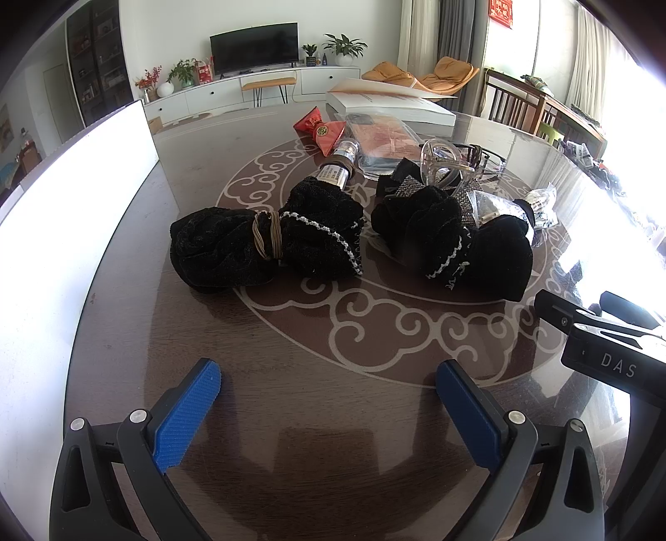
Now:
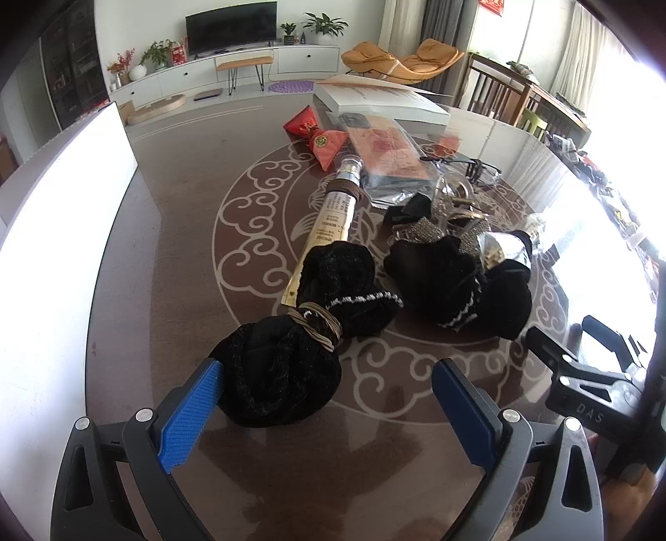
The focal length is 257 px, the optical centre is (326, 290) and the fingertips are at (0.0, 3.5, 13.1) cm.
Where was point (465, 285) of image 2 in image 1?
[450, 228]
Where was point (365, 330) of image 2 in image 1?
[338, 269]
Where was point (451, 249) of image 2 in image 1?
[433, 196]
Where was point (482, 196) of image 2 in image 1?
[485, 182]
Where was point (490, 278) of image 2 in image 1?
[482, 228]
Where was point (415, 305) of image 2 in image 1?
[401, 256]
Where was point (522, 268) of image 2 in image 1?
[517, 218]
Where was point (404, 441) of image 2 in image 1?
[386, 402]
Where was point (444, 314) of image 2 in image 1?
[431, 261]
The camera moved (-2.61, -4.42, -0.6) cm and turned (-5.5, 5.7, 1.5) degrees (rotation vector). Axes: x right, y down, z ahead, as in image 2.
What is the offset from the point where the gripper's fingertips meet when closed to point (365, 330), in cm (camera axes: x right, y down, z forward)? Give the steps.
In image 1: (338, 269)
Lens distortion: small
Without the rotation = (338, 269) rotated by (5.5, -5.7, -1.5) degrees = (311, 244)
Parallax in y = 244 − 330 = -86 px
Pixels from centre = 244 − 290 = -46 px
Depth = (focal length × move down − pixels from centre × move ahead) ÷ parallax = (257 × (-4.42) − (-46) × (-0.6)) ÷ (-86) = (-1135.94 − 27.6) ÷ (-86) = -1163.54 ÷ (-86) = 13.5 cm
Right of the camera = (x − centre x) × depth ÷ focal length = (365 − 326) × 13.5 ÷ 257 = 2.0 cm
Down from the camera = (y − centre y) × depth ÷ focal length = (330 − 290) × 13.5 ÷ 257 = 2.1 cm
Offset = (right, down, depth) − fingertips = (2.0, 2.1, 13.5) − (0.0, 3.5, 13.1) = (2.0, -1.4, 0.4) cm
Between the fingers? maybe
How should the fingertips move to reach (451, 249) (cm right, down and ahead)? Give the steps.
In image 1: (433, 196)
Lens distortion: too large to triangulate
Depth by eye ≈ 13.4 cm
Right of the camera ≈ 7.2 cm
Down from the camera ≈ -2.3 cm
Offset = (right, down, depth) − fingertips = (7.2, -2.3, 13.4) − (0.0, 3.5, 13.1) = (7.2, -5.8, 0.3) cm
Between the fingers? no
